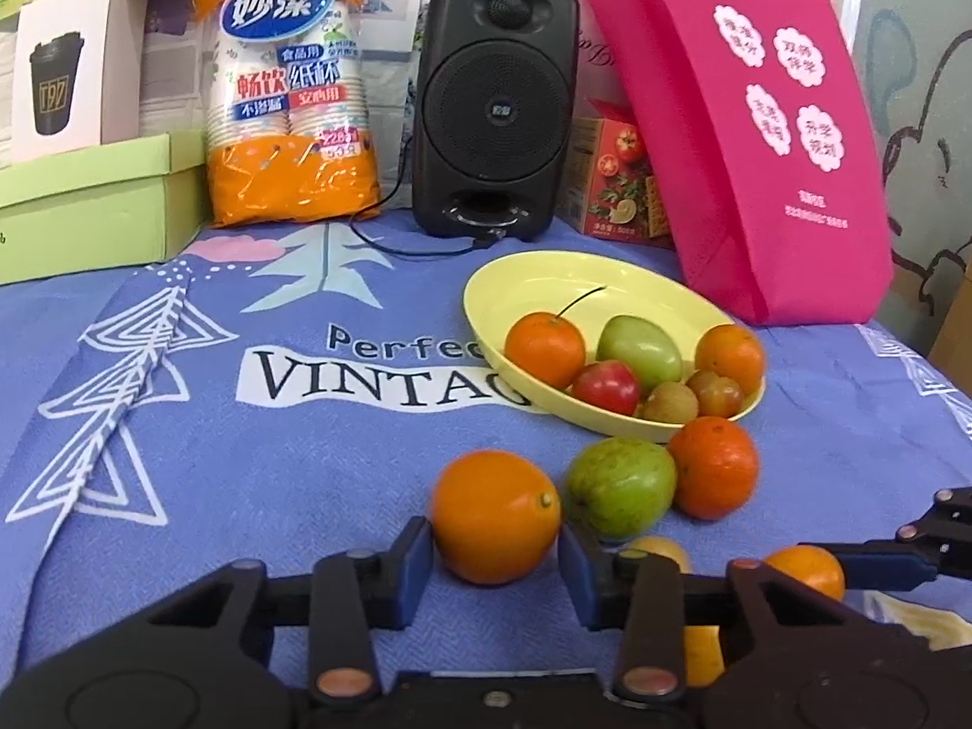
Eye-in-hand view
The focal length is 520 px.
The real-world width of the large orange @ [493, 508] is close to 37 mm.
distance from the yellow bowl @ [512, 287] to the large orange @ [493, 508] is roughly 219 mm
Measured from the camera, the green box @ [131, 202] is 278 mm away.
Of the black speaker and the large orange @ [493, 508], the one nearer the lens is the large orange.
